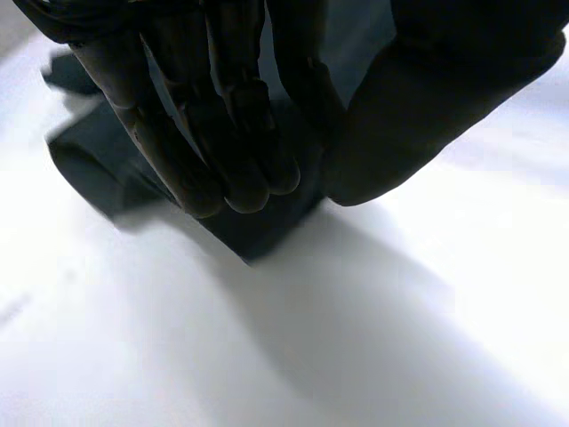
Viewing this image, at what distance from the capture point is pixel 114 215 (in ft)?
0.93

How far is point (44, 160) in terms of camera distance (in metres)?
0.35

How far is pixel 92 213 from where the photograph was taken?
292 mm

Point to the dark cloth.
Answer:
(257, 232)

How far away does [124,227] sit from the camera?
0.28 metres

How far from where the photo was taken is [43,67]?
0.51 metres
